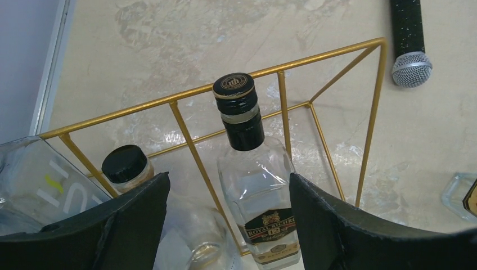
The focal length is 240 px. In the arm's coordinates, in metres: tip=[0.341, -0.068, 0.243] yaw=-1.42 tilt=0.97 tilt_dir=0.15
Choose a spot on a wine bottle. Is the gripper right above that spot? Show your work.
Wine bottle: at (253, 164)
Where the gripper would land: (231, 174)
Offset right in the image ≈ 0.018 m
Offset up in the image ≈ 0.008 m
Image right, in the arm's axes = (cos(yaw), sin(yaw)) = (cos(-1.42), sin(-1.42)) = (0.150, -0.989)
Image up, in the arm's axes = (-sin(yaw), cos(yaw)) = (0.989, 0.150)
Move = offset right × image right + offset up × image up = 0.018 × (0.150, -0.989) + 0.008 × (0.989, 0.150) = (0.011, -0.017) m
Goal = tip + move = (0.341, -0.068) + (0.011, -0.017) = (0.352, -0.085) m
Distance to move = √(0.011² + (-0.017)²) = 0.02025 m
Lined up (within 0.02 m)? 0.02025 ≥ 0.02, so no
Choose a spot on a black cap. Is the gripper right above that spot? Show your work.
Black cap: at (125, 163)
Where the gripper would land: (231, 174)
Offset right in the image ≈ -0.071 m
Offset up in the image ≈ 0.008 m
Image right, in the arm's axes = (cos(yaw), sin(yaw)) = (cos(-1.42), sin(-1.42)) = (0.150, -0.989)
Image up, in the arm's axes = (-sin(yaw), cos(yaw)) = (0.989, 0.150)
Move = offset right × image right + offset up × image up = -0.071 × (0.150, -0.989) + 0.008 × (0.989, 0.150) = (-0.003, 0.071) m
Goal = tip + move = (0.341, -0.068) + (-0.003, 0.071) = (0.338, 0.003) m
Distance to move = √((-0.003)² + 0.071²) = 0.071 m
Lined up (within 0.02 m)? 0.071 ≥ 0.02, so no
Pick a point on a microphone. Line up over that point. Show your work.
Microphone: at (413, 66)
Where the gripper would land: (231, 174)
Offset right in the image ≈ 0.259 m
Offset up in the image ≈ 0.153 m
Image right, in the arm's axes = (cos(yaw), sin(yaw)) = (cos(-1.42), sin(-1.42)) = (0.150, -0.989)
Image up, in the arm's axes = (-sin(yaw), cos(yaw)) = (0.989, 0.150)
Move = offset right × image right + offset up × image up = 0.259 × (0.150, -0.989) + 0.153 × (0.989, 0.150) = (0.190, -0.233) m
Goal = tip + move = (0.341, -0.068) + (0.190, -0.233) = (0.531, -0.301) m
Distance to move = √(0.190² + (-0.233)²) = 0.301 m
Lined up already (within 0.02 m)? 0.301 ≥ 0.02, so no
